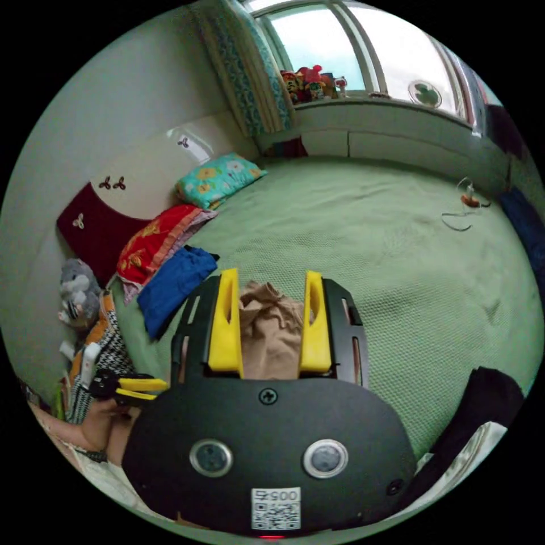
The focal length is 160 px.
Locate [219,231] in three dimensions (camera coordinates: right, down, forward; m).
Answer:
(-0.245, -0.193, 0.666)

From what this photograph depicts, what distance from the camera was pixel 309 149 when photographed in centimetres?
106.9

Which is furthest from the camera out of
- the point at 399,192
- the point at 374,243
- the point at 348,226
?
the point at 399,192

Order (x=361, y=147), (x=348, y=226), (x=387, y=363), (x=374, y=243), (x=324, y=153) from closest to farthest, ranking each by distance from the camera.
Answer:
(x=387, y=363), (x=374, y=243), (x=348, y=226), (x=361, y=147), (x=324, y=153)

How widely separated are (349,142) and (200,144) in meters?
1.138

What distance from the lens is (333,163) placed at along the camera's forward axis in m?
0.886

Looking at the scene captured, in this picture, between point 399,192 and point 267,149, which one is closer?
point 399,192

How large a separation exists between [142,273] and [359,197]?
103.9 centimetres

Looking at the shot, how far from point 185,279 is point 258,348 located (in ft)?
1.132

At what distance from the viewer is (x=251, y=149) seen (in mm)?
1252

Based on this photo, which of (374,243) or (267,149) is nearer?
(374,243)

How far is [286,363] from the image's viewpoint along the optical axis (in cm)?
25.8

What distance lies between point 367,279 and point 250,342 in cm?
29.2

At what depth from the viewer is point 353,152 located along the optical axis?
0.896 meters

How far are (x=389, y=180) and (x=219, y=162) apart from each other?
3.503 feet

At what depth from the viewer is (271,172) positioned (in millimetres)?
1027

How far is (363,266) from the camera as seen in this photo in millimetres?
351

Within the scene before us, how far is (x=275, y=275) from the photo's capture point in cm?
41.1

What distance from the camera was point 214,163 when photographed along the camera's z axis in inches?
35.23

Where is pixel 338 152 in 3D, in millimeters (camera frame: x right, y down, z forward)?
(506, -961, 968)

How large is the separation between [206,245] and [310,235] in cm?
42.8

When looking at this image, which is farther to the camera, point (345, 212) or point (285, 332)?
point (345, 212)

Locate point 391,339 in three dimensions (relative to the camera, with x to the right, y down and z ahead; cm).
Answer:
(22.0, 12.1, 23.5)
